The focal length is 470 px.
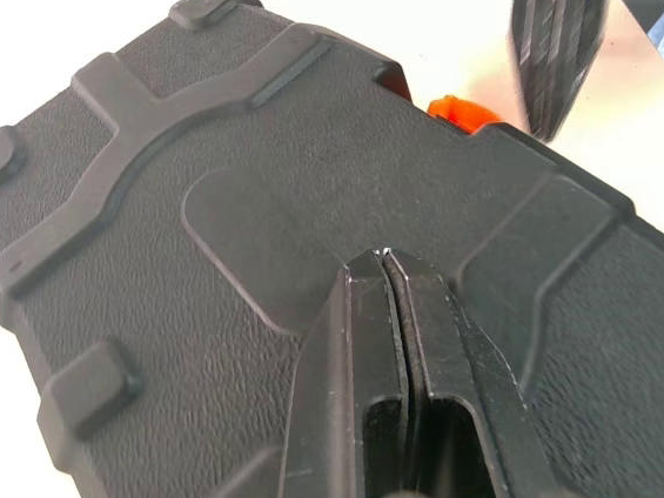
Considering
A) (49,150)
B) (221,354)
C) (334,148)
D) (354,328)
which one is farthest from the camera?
(49,150)

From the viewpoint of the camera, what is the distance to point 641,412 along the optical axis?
8.3 centimetres

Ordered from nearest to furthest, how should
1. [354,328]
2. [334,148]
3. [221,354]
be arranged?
[354,328], [221,354], [334,148]

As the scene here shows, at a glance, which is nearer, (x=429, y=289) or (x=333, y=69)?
(x=429, y=289)

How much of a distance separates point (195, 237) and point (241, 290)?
23 millimetres

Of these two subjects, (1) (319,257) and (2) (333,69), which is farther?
(2) (333,69)

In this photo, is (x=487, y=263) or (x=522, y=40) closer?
(x=487, y=263)

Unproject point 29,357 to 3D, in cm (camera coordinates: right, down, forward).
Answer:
(-7.7, 2.8, 12.0)

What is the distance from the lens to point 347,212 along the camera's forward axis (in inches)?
4.63

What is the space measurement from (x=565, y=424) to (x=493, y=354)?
0.025m

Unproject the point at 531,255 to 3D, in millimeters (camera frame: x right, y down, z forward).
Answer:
(43, 1, 100)

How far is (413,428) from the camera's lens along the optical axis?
2.46 inches

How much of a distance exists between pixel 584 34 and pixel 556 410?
11.3cm

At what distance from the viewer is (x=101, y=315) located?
0.381ft

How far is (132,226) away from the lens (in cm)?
13.1

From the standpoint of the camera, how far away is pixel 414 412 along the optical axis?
62 mm

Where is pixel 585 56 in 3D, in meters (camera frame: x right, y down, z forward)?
(0.078, -0.059, 0.140)

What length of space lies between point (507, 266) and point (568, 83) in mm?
77

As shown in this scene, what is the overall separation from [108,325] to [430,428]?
8.5cm

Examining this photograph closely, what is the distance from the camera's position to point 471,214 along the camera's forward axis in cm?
11.1

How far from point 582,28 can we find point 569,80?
0.049 ft

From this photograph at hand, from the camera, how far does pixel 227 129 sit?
0.450 feet

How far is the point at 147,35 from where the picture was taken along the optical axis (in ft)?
0.568
